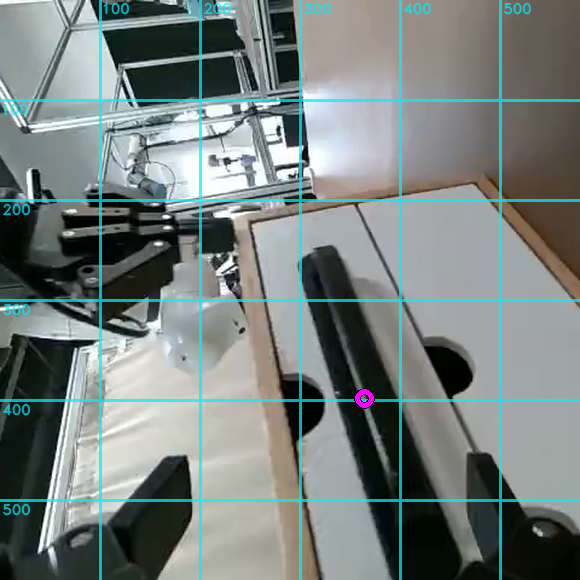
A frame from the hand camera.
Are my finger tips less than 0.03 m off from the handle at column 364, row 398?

No

